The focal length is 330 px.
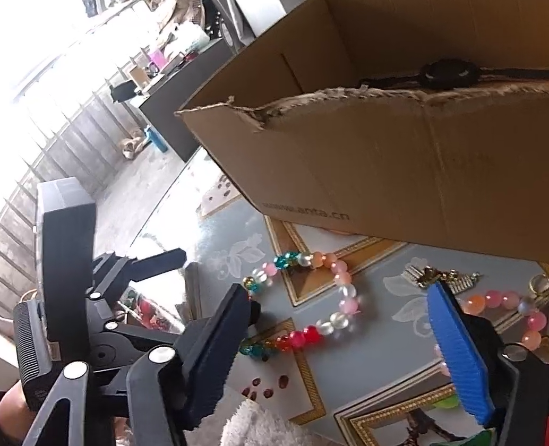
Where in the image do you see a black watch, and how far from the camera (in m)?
(460, 75), 0.237 m

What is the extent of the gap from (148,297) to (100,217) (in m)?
1.945

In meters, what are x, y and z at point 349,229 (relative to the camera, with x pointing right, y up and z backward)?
(0.049, -0.004, -0.208)

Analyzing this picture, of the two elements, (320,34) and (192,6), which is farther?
(192,6)

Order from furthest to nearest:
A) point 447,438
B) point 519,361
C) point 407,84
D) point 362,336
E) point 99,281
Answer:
point 407,84
point 99,281
point 362,336
point 447,438
point 519,361

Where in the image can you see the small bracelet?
(507, 311)

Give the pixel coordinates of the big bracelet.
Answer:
(311, 311)

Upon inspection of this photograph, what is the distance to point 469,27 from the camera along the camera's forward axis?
8.71 inches

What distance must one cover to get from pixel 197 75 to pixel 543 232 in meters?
1.641

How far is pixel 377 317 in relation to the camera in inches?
6.80

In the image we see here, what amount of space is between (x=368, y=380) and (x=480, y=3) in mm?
310

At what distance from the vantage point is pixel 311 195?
193mm

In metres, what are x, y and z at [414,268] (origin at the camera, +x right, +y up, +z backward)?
(0.081, -0.028, -0.177)

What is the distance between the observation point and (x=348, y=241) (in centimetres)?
21.6

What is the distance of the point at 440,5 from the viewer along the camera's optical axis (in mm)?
221

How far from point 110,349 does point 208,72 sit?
5.238 ft

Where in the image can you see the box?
(491, 173)

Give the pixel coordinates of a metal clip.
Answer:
[449, 277]

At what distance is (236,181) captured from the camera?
232 millimetres

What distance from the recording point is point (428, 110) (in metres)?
0.097

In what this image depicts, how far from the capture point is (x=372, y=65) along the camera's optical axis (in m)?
0.317

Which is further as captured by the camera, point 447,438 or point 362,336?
point 362,336
